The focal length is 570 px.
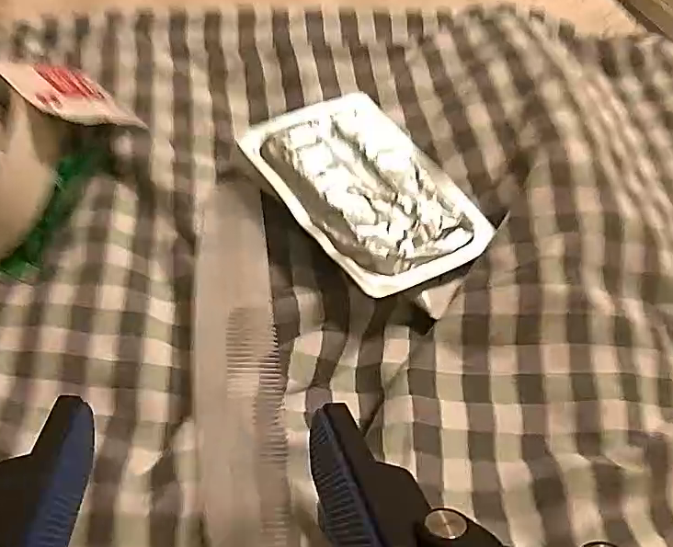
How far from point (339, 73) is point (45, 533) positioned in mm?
244

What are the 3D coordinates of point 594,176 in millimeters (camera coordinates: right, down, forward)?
(102, -36, 202)

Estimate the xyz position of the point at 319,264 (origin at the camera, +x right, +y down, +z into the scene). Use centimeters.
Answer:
(-0.6, -0.3, 20.8)

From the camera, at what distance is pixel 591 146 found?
21.0cm

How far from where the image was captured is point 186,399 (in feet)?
0.571

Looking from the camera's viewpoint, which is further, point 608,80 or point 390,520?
point 608,80

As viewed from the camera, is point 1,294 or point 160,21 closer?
point 1,294

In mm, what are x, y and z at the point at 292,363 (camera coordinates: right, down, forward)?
(-14, 29, 183)

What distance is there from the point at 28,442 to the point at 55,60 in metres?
0.200

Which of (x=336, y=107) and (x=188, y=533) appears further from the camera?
(x=336, y=107)

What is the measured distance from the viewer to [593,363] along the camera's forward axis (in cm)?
17.7

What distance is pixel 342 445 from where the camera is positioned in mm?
104

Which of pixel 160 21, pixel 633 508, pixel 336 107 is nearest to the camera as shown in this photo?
pixel 633 508

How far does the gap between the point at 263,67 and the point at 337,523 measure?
0.754 ft

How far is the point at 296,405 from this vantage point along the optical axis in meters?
0.174

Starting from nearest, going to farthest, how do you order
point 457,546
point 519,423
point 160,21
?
point 457,546 < point 519,423 < point 160,21

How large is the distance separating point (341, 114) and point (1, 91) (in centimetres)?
14.3

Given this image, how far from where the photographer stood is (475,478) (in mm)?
159

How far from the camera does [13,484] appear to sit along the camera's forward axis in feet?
0.251

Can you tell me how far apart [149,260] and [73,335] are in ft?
0.138

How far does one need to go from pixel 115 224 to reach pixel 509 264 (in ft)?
0.497

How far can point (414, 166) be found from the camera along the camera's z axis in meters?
0.223

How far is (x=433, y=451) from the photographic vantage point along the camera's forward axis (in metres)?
0.165
